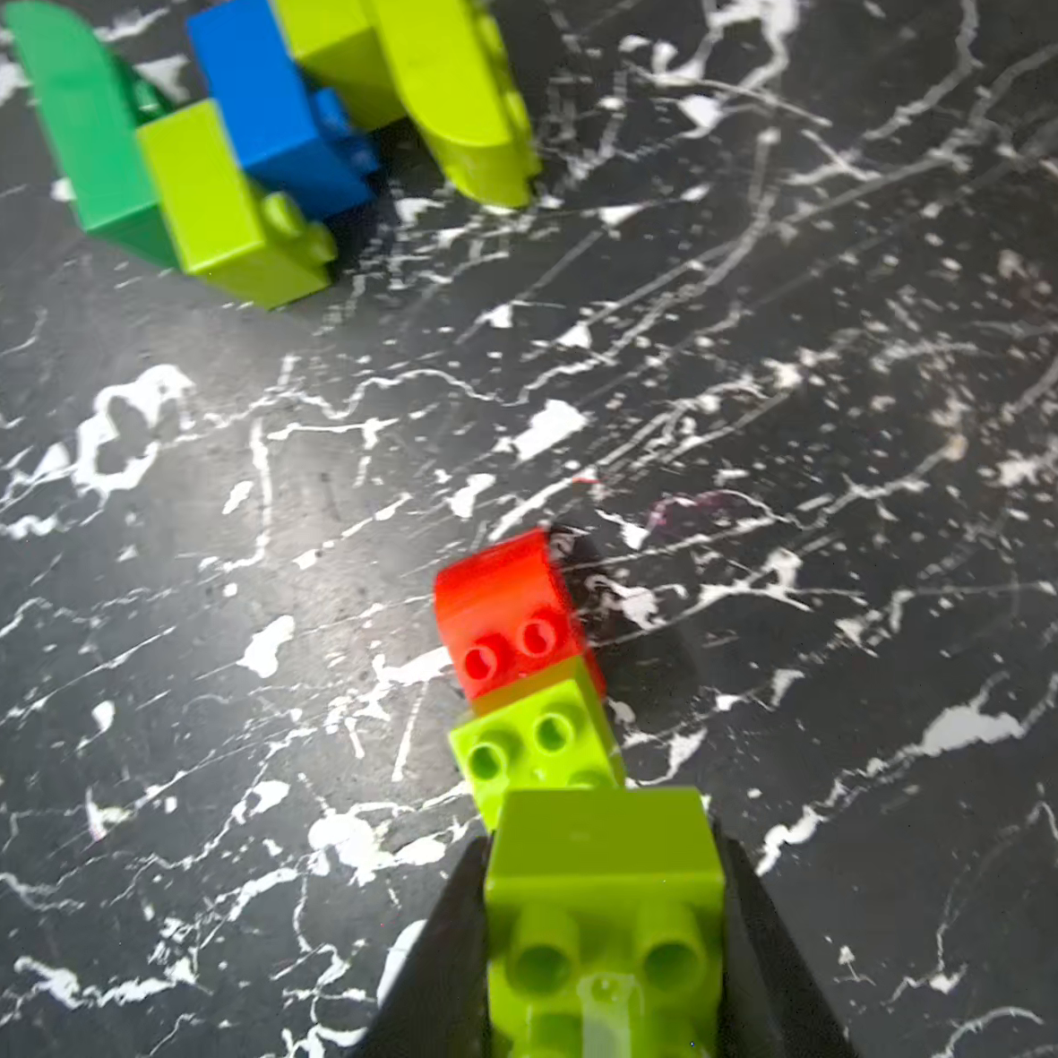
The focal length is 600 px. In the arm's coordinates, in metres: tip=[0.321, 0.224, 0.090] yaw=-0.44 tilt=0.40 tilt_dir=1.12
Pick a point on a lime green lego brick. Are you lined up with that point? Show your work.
Lime green lego brick: at (606, 876)
Where the gripper would land: (616, 873)
Offset right in the picture ≈ -0.002 m
Offset up in the picture ≈ 0.010 m
Picture right, in the arm's axes = (cos(yaw), sin(yaw)) = (cos(-0.44), sin(-0.44)) = (0.905, -0.426)
Picture up, in the arm's axes = (-sin(yaw), cos(yaw)) = (0.426, 0.905)
Move = offset right · picture right + offset up · picture up = -0.002 · (0.905, -0.426) + 0.010 · (0.426, 0.905) = (0.002, 0.010) m
New position = tip + move = (0.321, 0.224) + (0.002, 0.010) = (0.323, 0.234) m
Length of the move = √(0.002² + 0.010²) = 0.010 m
Lined up (within 0.02 m)? 0.010 < 0.02, so yes
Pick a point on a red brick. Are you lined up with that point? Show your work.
Red brick: at (511, 616)
Where the gripper would land: (616, 873)
Offset right in the picture ≈ -0.027 m
Offset up in the picture ≈ 0.026 m
Picture right, in the arm's axes = (cos(yaw), sin(yaw)) = (cos(-0.44), sin(-0.44)) = (0.905, -0.426)
Picture up, in the arm's axes = (-sin(yaw), cos(yaw)) = (0.426, 0.905)
Move = offset right · picture right + offset up · picture up = -0.027 · (0.905, -0.426) + 0.026 · (0.426, 0.905) = (-0.013, 0.035) m
New position = tip + move = (0.321, 0.224) + (-0.013, 0.035) = (0.308, 0.259) m
Length of the move = √((-0.013)² + 0.035²) = 0.037 m
Lined up (within 0.02 m)? 0.037 ≥ 0.02, so no
